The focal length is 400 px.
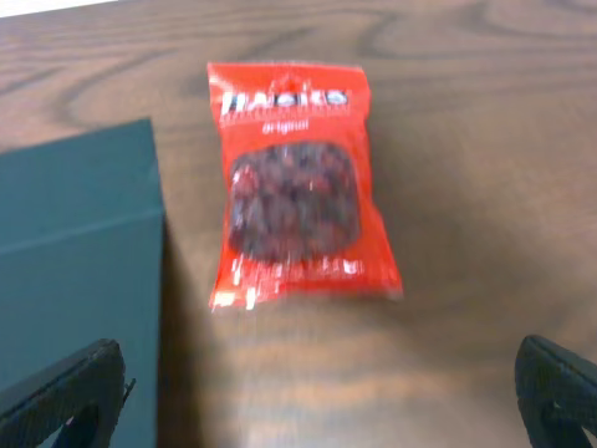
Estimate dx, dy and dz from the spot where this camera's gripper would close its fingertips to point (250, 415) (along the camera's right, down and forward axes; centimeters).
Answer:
(-3.1, 7.7, 14.1)

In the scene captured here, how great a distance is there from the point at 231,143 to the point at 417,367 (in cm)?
18.4

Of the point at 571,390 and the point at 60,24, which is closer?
the point at 571,390

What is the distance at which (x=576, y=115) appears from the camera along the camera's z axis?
11.61 inches

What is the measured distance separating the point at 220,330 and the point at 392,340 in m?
0.106

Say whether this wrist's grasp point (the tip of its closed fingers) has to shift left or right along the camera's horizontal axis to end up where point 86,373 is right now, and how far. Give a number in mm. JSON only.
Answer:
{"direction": "left", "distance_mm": 47}

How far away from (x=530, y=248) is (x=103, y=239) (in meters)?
0.280

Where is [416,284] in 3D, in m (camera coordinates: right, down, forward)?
(0.076, 0.039, 0.257)

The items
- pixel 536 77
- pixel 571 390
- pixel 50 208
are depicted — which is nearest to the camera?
pixel 571 390

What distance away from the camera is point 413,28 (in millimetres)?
329

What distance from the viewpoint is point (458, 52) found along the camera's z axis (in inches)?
12.55

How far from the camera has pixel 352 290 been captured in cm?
23.6

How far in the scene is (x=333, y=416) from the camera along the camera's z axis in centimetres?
23.3

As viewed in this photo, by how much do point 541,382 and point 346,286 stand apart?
15.5cm

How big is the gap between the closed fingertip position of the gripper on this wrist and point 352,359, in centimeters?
15.8

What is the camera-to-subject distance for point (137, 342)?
0.205 m

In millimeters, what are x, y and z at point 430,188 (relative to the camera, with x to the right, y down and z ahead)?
(93, -25, 279)

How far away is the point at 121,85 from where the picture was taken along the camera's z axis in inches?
12.56

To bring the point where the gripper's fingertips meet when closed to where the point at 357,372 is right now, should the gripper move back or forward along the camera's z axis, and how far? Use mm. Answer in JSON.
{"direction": "forward", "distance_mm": 146}

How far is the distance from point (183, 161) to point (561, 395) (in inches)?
10.56

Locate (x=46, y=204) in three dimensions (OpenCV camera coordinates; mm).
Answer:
(-175, -13, 286)

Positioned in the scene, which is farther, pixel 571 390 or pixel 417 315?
pixel 417 315

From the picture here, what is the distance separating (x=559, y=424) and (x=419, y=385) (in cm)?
17.0

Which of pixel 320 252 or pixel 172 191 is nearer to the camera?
pixel 320 252

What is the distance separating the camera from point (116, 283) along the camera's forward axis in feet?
0.776

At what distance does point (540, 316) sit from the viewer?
0.808 feet

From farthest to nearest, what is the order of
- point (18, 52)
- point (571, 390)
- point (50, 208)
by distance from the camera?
point (18, 52)
point (50, 208)
point (571, 390)
